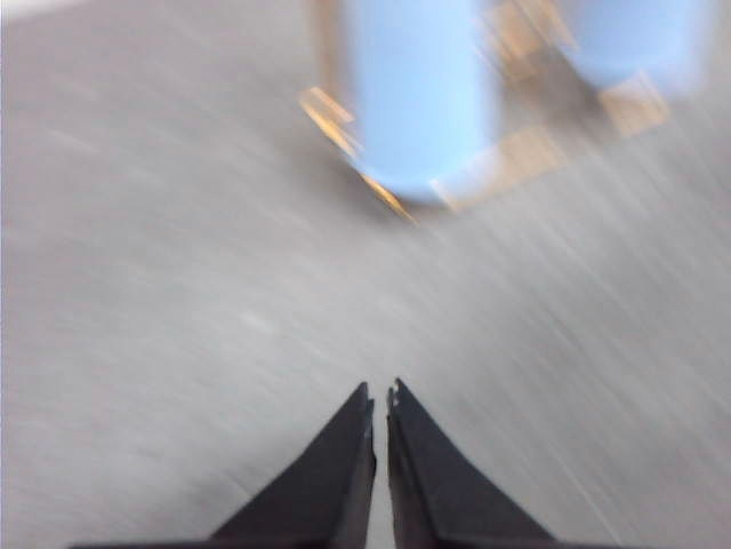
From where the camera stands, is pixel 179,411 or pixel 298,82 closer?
pixel 179,411

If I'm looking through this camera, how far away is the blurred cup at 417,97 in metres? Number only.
0.268

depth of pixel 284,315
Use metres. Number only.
0.301

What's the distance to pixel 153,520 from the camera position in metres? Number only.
0.235

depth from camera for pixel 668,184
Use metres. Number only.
0.346

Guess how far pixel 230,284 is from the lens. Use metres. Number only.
0.317

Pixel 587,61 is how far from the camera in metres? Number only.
0.374

